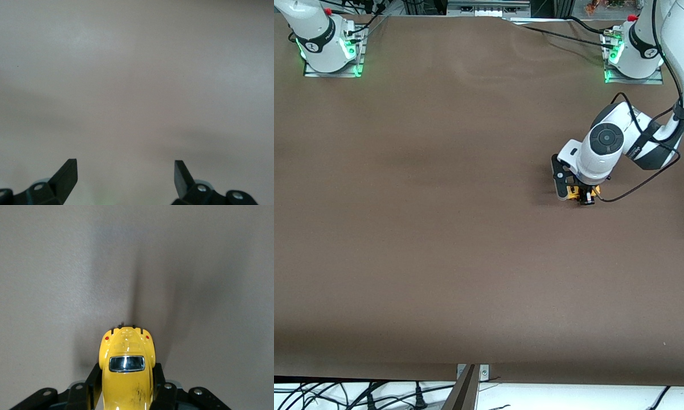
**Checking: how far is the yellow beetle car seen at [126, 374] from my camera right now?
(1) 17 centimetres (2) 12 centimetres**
2

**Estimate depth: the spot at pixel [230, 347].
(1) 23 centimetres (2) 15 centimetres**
2

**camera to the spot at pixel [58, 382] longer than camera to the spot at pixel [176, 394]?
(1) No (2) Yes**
2

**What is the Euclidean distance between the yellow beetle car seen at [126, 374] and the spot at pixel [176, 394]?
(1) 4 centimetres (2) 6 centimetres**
1

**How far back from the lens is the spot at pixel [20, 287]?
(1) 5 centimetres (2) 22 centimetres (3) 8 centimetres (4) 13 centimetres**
4

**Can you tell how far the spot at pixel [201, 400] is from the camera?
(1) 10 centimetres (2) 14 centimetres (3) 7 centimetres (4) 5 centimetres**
1

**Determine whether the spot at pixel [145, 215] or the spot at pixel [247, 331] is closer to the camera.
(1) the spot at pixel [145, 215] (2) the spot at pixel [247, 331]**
1

